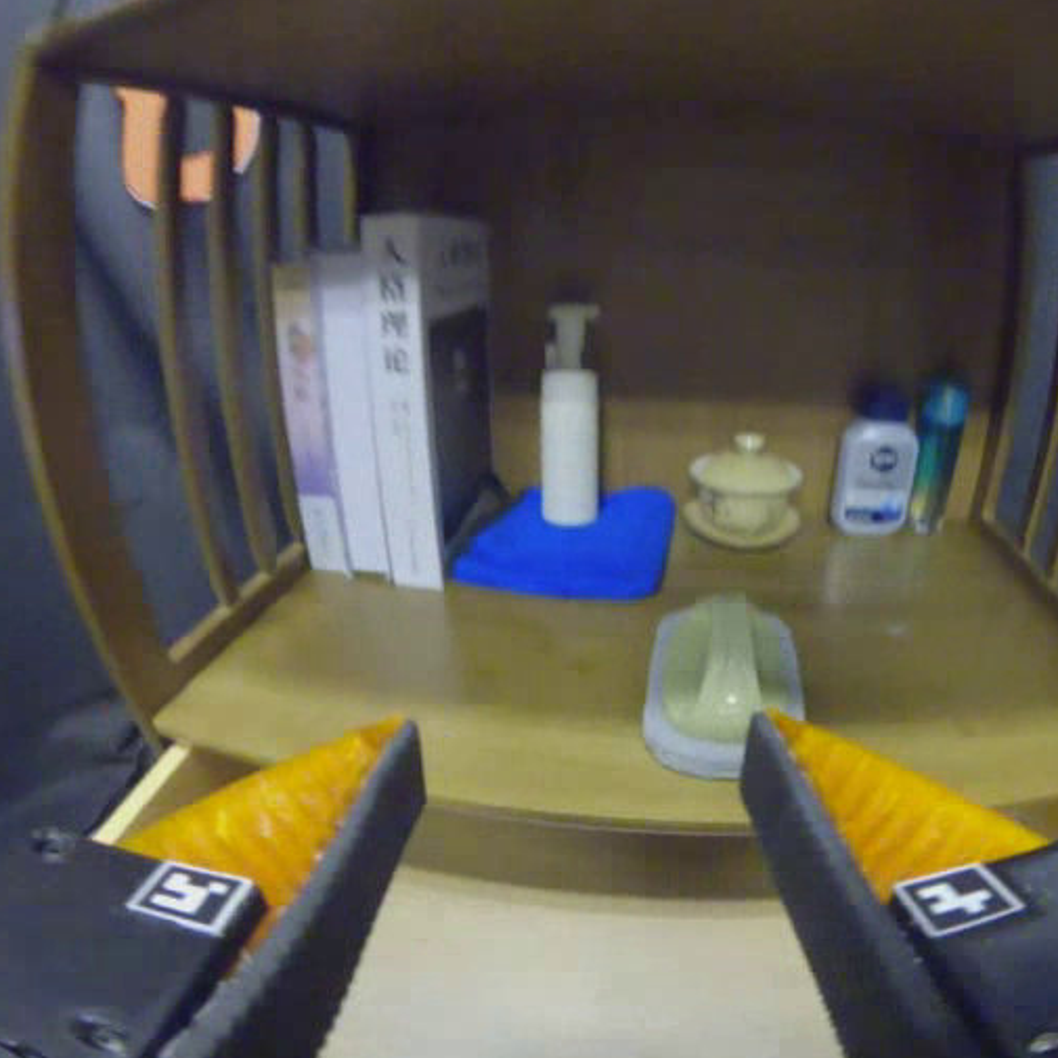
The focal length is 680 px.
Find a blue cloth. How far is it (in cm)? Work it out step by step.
Location: (591, 560)
Edge pixels: (472, 543), (669, 543)
Apparent span = 669 - 472 = 197 px
True span ~ 13.5 cm
Distance = focal length * true span / apparent span = 680 * 13.5 / 197 = 46.6 cm
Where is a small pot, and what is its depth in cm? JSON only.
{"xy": [751, 480], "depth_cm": 46.7}
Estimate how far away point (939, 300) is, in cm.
46.9
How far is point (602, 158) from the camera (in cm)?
46.3
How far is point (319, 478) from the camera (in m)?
0.42
